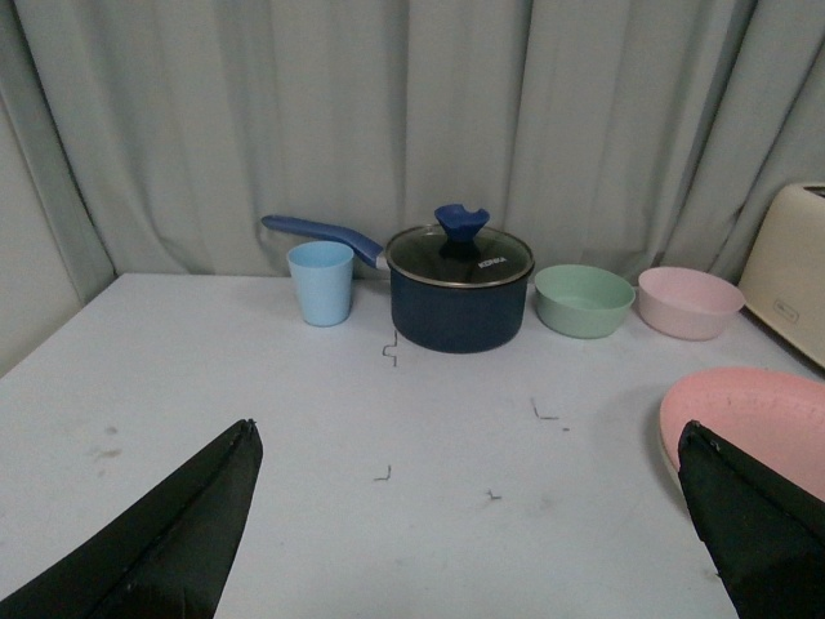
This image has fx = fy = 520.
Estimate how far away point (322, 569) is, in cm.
35.5
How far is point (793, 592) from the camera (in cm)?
7.3
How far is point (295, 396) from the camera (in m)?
0.515
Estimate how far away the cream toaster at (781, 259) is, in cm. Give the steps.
Actual span ≈ 17.3 cm
Opposite edges: (781, 190), (781, 335)
Apparent span = 335 - 190 = 145 px
Distance from the camera = focal length · actual span / apparent span = 520 · 17.3 / 145 = 62.0 cm
